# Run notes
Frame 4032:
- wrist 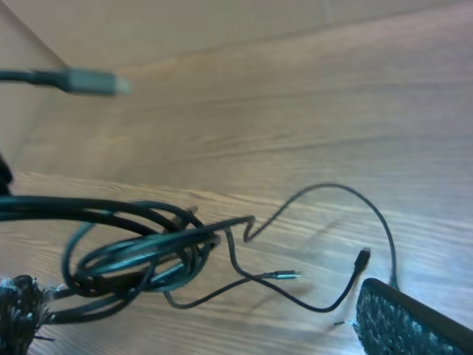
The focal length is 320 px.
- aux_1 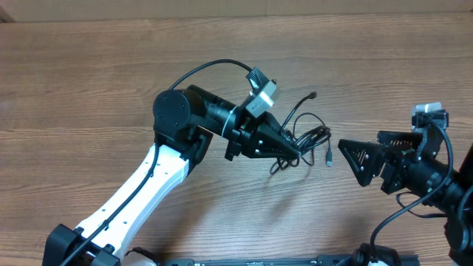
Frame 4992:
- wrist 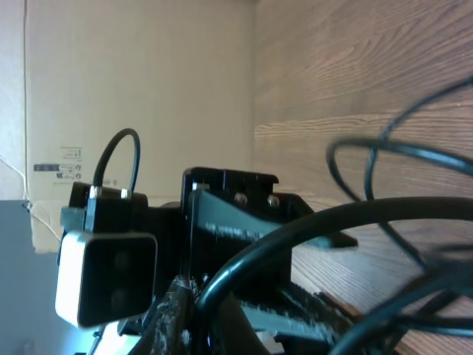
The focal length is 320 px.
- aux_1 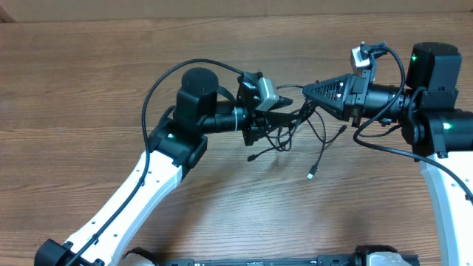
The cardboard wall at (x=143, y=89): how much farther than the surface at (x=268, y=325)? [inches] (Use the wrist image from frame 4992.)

31.5 in

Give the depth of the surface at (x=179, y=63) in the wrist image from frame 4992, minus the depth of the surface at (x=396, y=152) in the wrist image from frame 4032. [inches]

20.1 in

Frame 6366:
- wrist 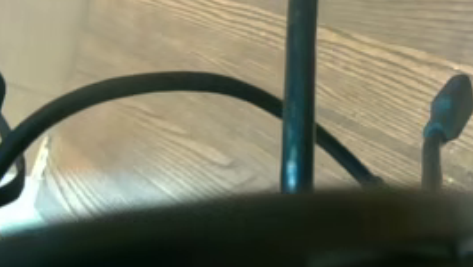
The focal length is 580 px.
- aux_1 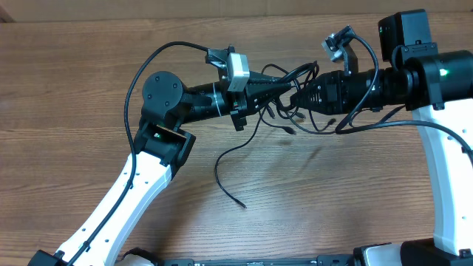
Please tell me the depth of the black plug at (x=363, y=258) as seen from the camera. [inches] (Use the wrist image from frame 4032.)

16.5 in

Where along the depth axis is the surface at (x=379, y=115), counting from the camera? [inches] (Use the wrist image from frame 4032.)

19.9 in

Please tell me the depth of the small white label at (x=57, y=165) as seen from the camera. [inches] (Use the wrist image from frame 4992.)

35.0 in

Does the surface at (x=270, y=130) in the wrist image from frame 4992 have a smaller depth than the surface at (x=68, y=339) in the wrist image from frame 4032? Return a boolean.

false

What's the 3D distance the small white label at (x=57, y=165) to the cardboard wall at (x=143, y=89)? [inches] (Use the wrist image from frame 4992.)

13.3 in

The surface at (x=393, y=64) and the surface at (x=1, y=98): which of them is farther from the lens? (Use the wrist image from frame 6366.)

the surface at (x=393, y=64)

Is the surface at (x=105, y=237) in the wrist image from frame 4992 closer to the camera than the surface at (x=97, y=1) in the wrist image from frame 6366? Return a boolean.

true

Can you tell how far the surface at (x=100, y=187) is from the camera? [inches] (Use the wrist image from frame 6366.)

33.6 in

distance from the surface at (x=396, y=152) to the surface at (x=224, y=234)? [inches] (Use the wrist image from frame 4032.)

10.8 in

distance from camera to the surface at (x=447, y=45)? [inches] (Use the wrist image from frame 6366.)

18.4 in

